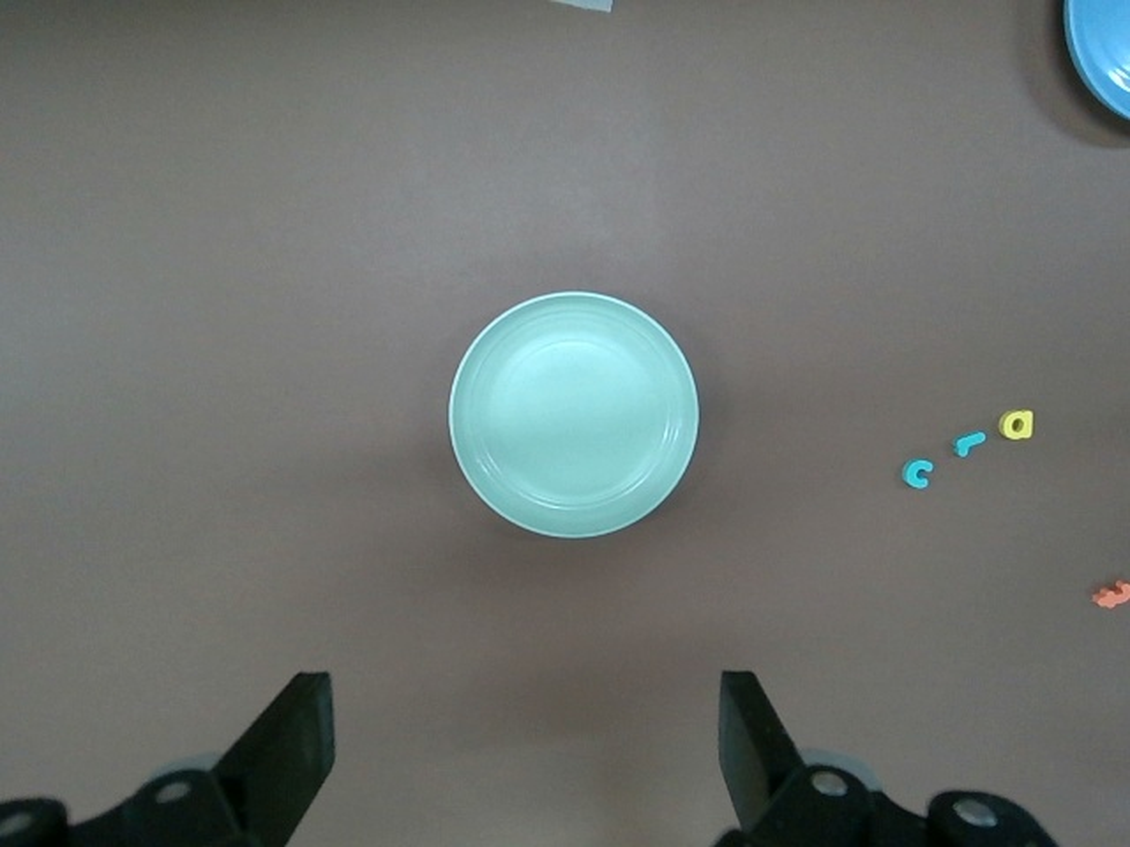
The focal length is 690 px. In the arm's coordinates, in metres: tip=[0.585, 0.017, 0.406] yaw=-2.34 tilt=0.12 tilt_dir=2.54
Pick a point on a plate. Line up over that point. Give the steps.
Plate: pixel (574, 397)
Spot straight below the gripper: (547, 404)
Error right in the image ≈ 0.023 m
Error up in the image ≈ 0.005 m
Image right, in the arm's axes = (cos(yaw), sin(yaw)) = (cos(-2.34), sin(-2.34)) = (-0.696, -0.718)
Image up, in the arm's axes = (-sin(yaw), cos(yaw)) = (0.718, -0.696)
Move = error right · image right + error up · image up = 0.023 · (-0.696, -0.718) + 0.005 · (0.718, -0.696) = (-0.012, -0.020) m
Target = tip + move = (0.585, 0.017) + (-0.012, -0.020) = (0.573, -0.003) m
Length of the move = √((-0.012)² + (-0.020)²) = 0.023 m
Already lined up (within 0.02 m)? 0.023 ≥ 0.02, so no
